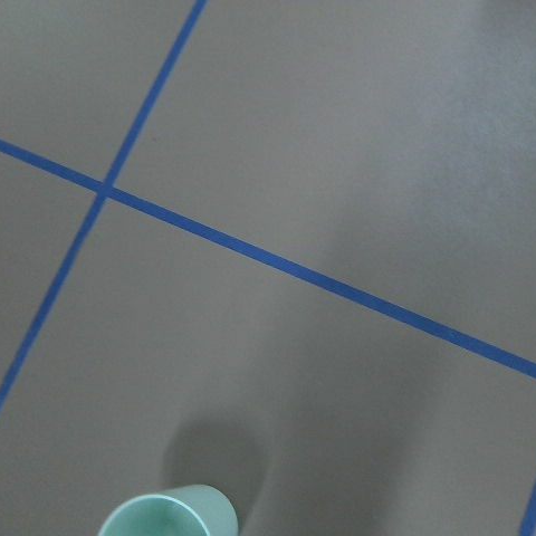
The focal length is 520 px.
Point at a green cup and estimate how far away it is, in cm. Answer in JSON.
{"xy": [199, 510], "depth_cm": 32.3}
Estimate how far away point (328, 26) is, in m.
0.468
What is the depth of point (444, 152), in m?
0.423
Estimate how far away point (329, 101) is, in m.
0.452
